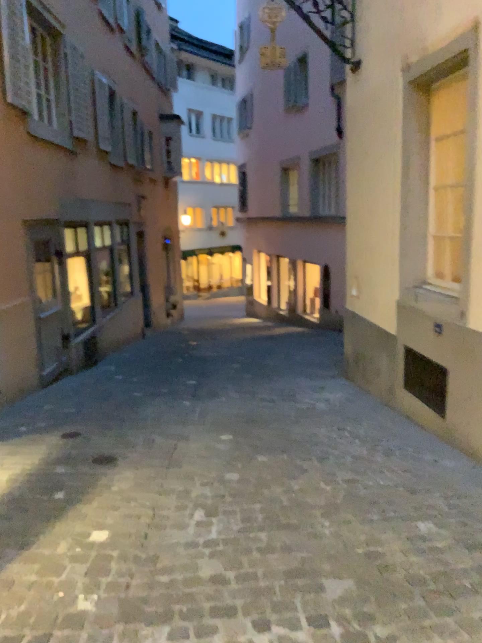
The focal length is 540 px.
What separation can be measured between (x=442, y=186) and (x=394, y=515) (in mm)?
2748

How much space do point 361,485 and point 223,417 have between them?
6.43ft

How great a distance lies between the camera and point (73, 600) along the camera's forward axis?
218 cm

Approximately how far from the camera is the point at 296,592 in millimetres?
2189

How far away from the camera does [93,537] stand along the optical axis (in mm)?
2695

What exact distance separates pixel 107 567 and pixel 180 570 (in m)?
0.33

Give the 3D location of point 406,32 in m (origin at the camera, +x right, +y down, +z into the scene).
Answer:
(1.38, -2.33, 4.42)

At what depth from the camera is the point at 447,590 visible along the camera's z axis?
215 centimetres

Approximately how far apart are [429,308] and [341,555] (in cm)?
226

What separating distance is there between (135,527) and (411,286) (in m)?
3.10

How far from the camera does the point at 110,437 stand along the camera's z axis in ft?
14.6

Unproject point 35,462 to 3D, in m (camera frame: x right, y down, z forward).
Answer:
(-1.47, 1.06, 3.84)

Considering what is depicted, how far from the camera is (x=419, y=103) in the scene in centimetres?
452

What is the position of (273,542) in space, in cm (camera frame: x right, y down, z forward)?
(16, 111, 261)

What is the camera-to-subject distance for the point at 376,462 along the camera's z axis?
11.8 feet

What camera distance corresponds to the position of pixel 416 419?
14.6 feet

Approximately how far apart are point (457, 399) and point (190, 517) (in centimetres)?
203

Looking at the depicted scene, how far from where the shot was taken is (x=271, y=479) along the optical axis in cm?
339
